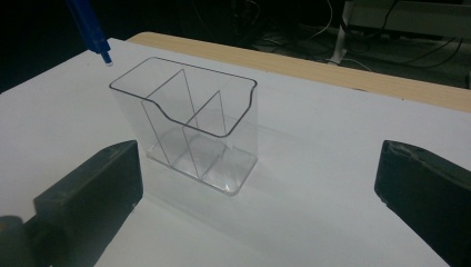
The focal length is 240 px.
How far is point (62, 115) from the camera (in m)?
0.366
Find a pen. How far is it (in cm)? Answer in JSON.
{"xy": [92, 25], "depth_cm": 16.8}
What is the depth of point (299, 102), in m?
0.338
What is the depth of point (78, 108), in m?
0.376
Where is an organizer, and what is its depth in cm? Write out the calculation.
Location: (187, 102)
Opposite edges: (173, 169), (196, 67)
Span in pixels = sqrt((196 - 173)**2 + (169 - 67)**2) = 105 px
Real span ~ 11.1 cm
Distance from the camera = focal length * real span / span in pixels = 240 * 11.1 / 105 = 25.4 cm
